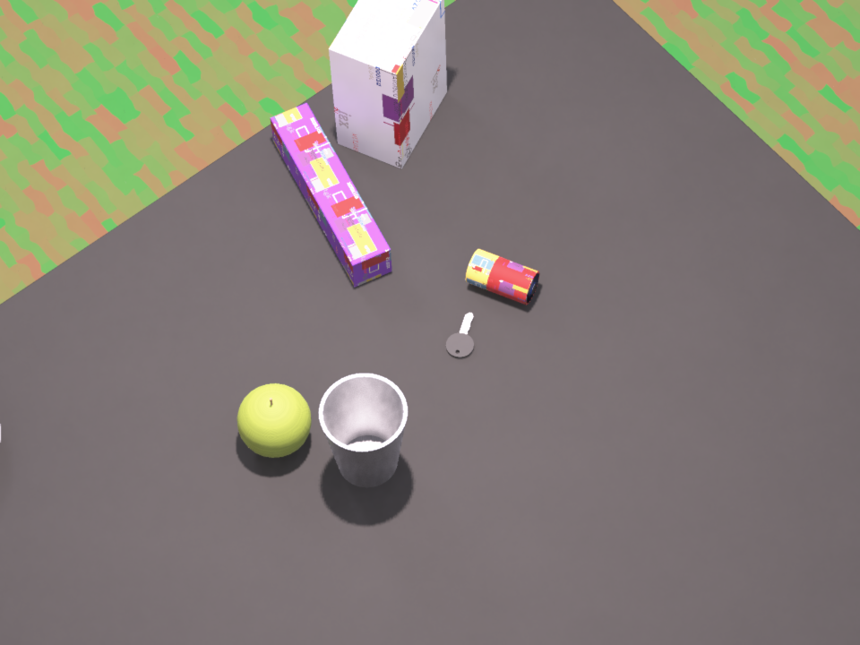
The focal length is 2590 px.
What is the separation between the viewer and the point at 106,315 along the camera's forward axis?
2.408m

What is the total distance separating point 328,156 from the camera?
2.444 m

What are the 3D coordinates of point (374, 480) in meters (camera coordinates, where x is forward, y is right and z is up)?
(2.298, -0.049, -0.140)

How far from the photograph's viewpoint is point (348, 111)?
8.005 ft

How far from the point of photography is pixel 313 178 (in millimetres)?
2431

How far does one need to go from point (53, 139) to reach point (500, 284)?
1.215 m

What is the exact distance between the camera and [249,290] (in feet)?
7.933

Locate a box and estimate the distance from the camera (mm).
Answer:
(331, 194), 2422 mm

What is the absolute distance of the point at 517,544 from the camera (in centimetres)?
228.0

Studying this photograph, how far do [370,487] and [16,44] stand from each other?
141.3 cm

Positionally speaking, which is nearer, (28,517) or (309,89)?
(28,517)

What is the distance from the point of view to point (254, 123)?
3.447 metres

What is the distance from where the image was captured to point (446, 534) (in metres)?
2.287

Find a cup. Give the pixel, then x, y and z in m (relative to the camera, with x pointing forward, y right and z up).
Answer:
(365, 427), at (2.324, -0.058, -0.094)

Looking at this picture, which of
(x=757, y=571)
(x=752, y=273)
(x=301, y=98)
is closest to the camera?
(x=757, y=571)

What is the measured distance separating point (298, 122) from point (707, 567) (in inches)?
22.90

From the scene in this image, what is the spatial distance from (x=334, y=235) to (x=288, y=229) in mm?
65

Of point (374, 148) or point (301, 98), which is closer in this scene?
point (374, 148)

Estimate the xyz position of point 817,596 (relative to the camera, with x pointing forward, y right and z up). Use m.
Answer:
(2.249, 0.336, -0.238)
